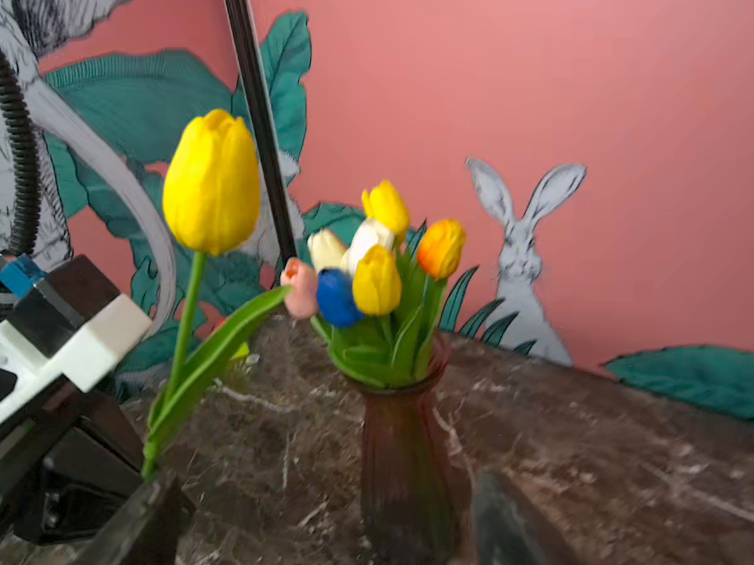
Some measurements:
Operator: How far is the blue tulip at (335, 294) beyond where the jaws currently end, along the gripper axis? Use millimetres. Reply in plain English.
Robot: Still 193 millimetres.
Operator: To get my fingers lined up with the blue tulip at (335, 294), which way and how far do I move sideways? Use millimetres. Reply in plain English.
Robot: I'd say 7 millimetres to the right.
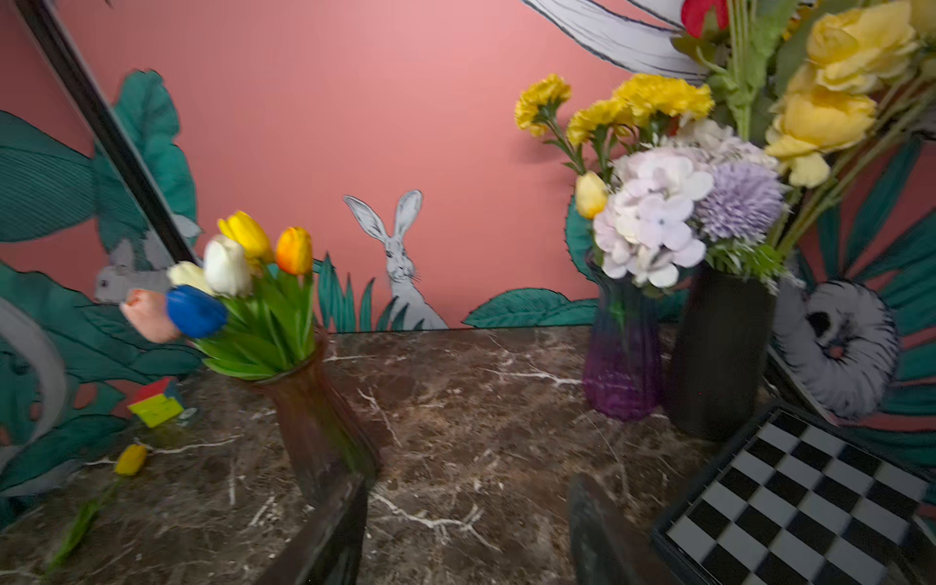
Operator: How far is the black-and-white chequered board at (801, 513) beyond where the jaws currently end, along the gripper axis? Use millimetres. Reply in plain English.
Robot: Still 131 millimetres.
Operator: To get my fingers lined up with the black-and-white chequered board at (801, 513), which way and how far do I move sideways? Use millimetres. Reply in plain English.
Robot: I'd say 316 millimetres to the right.
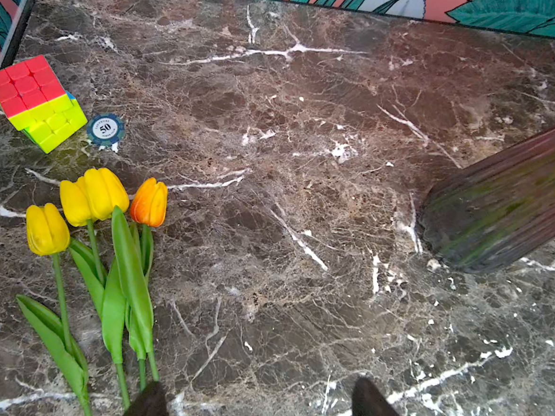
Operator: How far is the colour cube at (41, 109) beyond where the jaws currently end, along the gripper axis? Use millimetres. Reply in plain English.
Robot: Still 253 millimetres.
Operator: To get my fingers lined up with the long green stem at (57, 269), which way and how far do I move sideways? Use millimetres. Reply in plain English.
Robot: I'd say 182 millimetres to the left.
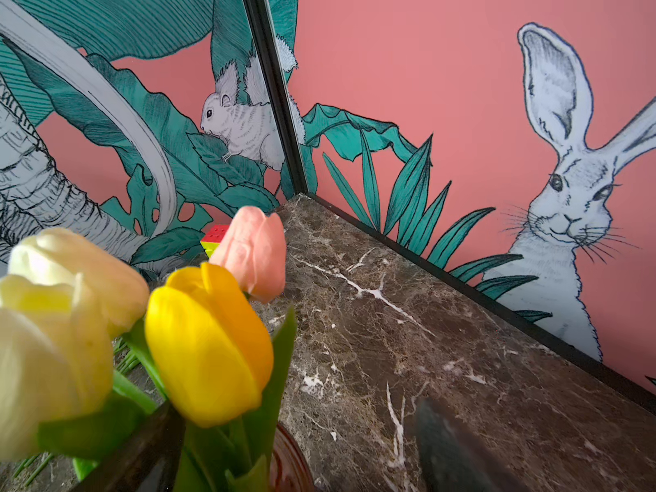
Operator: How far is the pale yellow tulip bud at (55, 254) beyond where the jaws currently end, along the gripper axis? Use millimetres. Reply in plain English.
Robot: Still 16 millimetres.
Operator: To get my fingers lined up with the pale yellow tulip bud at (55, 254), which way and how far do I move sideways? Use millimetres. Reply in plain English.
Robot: I'd say 78 millimetres to the left.
